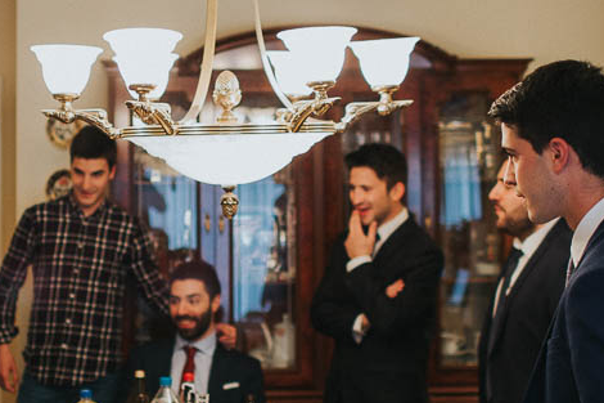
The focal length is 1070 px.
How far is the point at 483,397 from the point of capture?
10.8 feet

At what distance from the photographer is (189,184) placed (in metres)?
4.35

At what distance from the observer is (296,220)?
440cm

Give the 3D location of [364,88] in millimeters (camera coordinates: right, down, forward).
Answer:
(245, -458, 4380)

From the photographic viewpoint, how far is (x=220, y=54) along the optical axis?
4.29 meters

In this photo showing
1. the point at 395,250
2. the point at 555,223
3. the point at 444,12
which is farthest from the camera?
the point at 444,12

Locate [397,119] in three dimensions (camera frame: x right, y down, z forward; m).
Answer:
(0.38, -0.34, 4.44)

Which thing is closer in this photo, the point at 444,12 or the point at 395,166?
the point at 395,166

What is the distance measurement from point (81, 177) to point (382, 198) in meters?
1.10

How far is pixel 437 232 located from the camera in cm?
449

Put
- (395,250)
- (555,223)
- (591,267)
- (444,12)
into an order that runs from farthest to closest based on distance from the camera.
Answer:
(444,12) > (395,250) > (555,223) > (591,267)

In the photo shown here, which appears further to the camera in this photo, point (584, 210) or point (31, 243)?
point (31, 243)

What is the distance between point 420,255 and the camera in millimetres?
3826

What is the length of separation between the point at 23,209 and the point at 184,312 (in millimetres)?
1266

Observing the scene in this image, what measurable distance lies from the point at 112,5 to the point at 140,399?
214cm

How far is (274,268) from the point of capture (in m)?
4.41

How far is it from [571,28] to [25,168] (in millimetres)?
2476

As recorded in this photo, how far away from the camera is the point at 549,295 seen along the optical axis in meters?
2.95

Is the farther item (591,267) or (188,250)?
(188,250)

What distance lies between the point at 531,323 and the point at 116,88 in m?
2.01

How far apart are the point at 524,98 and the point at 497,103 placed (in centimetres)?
11

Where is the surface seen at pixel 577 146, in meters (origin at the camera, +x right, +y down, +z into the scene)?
(0.47, -0.10, 1.90)

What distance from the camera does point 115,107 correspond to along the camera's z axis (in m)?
4.31
